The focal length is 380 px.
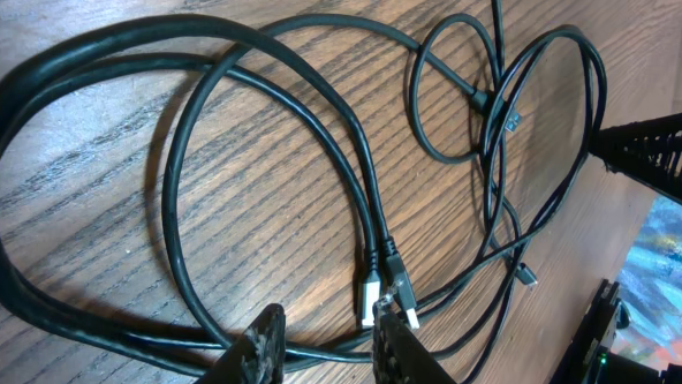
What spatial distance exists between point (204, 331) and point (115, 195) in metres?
0.056

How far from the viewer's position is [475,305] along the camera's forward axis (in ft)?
0.904

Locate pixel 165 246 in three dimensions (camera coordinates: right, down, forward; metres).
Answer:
(-0.054, 0.017, 0.114)

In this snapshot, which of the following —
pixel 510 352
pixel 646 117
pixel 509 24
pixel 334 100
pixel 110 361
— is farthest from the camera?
pixel 646 117

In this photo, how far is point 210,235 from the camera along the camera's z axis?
0.408ft

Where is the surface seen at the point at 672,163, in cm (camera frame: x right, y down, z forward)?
(21.5, -1.9, 24.4)

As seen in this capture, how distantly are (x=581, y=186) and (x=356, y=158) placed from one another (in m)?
0.356

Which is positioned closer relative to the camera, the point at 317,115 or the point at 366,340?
the point at 317,115

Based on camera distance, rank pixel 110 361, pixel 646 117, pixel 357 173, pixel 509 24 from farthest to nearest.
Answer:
pixel 646 117 → pixel 509 24 → pixel 357 173 → pixel 110 361

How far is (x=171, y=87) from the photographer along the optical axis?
4.26 inches

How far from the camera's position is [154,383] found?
0.392 ft

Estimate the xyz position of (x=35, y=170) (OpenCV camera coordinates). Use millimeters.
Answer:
(-75, -5, 90)

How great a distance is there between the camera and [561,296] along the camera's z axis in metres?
0.431

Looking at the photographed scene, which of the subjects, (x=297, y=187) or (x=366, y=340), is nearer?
(x=297, y=187)

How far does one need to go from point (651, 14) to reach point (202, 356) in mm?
656

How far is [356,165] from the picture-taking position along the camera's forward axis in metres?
0.167

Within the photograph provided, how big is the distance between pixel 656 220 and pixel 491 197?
0.905 metres

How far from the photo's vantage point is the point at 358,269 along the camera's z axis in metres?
0.179

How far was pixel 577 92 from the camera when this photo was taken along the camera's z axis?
354 millimetres

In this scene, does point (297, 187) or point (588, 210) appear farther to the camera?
point (588, 210)

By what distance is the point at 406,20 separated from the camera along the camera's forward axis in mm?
173

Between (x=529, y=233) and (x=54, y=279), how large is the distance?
0.293 metres
